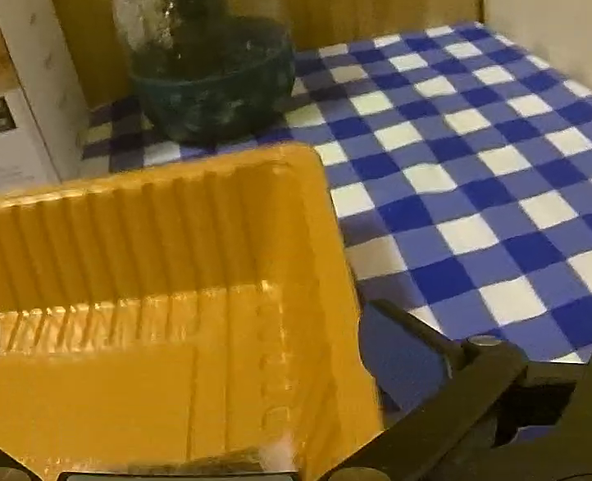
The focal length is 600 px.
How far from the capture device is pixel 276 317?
1.005ft

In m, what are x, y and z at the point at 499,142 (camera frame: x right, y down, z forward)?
(0.142, -0.062, 0.403)

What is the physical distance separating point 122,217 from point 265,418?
12.5cm

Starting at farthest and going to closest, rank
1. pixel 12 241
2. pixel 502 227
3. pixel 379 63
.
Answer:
pixel 379 63, pixel 502 227, pixel 12 241

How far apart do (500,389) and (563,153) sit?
13.60 inches

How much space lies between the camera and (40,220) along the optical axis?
0.302m

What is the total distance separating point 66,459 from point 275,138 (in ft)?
0.894

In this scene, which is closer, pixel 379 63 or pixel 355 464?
pixel 355 464

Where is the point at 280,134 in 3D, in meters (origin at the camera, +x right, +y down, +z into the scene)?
(-0.011, -0.077, 0.446)

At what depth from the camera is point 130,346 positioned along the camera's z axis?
30.1cm

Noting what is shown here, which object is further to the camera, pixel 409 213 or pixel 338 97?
pixel 338 97

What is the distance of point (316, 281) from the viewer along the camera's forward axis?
23.4cm

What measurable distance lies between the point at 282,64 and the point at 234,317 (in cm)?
20.5

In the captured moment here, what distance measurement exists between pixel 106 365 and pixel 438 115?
292 mm

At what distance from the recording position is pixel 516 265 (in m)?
0.313

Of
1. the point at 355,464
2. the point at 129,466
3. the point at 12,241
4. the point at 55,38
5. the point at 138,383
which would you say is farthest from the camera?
the point at 55,38

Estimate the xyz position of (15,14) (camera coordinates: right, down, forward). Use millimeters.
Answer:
(-182, -148, 353)

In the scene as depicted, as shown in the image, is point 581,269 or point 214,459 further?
point 581,269

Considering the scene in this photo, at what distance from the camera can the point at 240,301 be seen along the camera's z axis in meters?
0.318

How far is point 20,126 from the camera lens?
0.366m

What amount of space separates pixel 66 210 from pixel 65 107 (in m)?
0.165

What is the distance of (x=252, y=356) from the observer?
290 millimetres

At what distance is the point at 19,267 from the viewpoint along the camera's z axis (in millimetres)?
313
